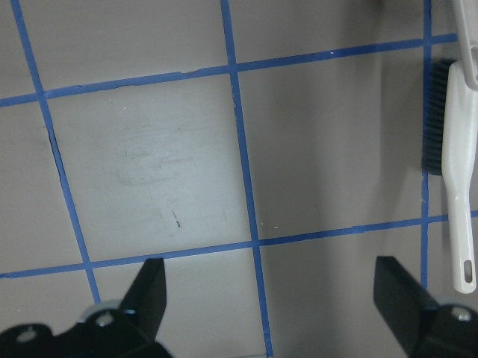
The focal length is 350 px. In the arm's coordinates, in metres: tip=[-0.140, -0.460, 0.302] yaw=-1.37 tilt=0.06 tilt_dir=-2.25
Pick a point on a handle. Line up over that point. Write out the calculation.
Handle: at (465, 24)
Going straight down, the gripper lands at: (249, 148)
Error right in the image ≈ 0.221 m
Error up in the image ≈ 0.137 m
Image right, in the arm's axes = (cos(yaw), sin(yaw)) = (cos(-1.37), sin(-1.37)) = (0.199, -0.980)
Image up, in the arm's axes = (-sin(yaw), cos(yaw)) = (0.980, 0.199)
Move = error right × image right + error up × image up = 0.221 × (0.199, -0.980) + 0.137 × (0.980, 0.199) = (0.178, -0.189) m
Target = tip + move = (-0.140, -0.460) + (0.178, -0.189) = (0.038, -0.649) m
Length of the move = √(0.178² + (-0.189)²) = 0.260 m
Lined up before the move (within 0.02 m)? 0.260 ≥ 0.02, so no
